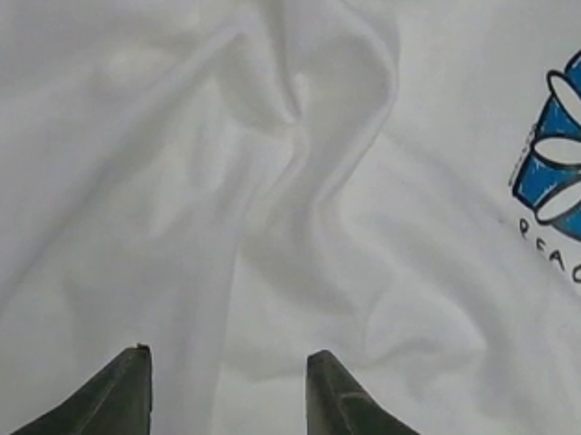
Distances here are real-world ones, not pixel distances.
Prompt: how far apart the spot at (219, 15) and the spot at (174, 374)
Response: 10.5 centimetres

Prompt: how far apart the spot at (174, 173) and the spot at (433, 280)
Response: 10.0 centimetres

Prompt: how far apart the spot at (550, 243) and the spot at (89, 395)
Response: 21.8 centimetres

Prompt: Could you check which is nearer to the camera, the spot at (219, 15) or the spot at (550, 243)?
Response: the spot at (219, 15)

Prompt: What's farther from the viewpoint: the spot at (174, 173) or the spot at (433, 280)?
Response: the spot at (433, 280)

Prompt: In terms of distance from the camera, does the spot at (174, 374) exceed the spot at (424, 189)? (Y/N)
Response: N

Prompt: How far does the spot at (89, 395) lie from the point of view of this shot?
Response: 11.3 centimetres

